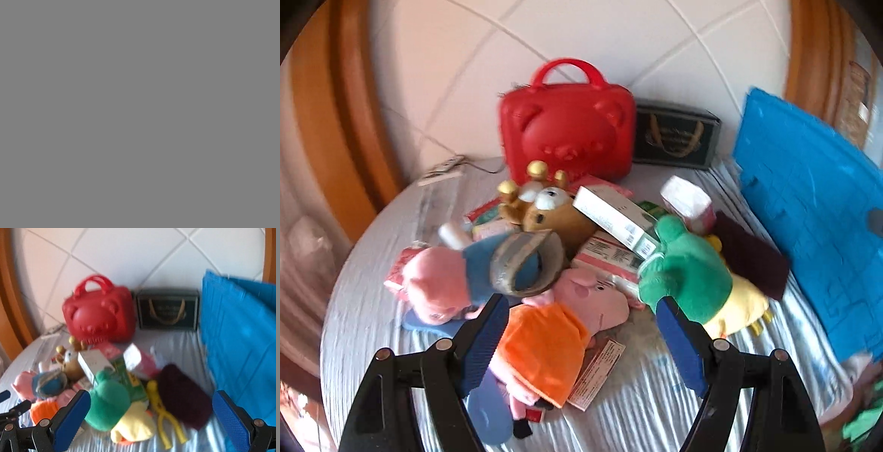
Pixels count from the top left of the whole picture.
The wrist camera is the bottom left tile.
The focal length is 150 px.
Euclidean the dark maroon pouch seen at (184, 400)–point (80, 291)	53.0 cm
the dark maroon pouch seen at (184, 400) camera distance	33.3 cm
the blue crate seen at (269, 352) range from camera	11.3 cm
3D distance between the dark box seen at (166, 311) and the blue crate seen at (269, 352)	52.1 cm
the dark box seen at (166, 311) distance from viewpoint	61.6 cm
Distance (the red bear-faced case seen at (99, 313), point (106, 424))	38.2 cm
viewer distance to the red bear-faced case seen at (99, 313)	52.8 cm
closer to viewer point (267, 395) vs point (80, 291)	point (267, 395)
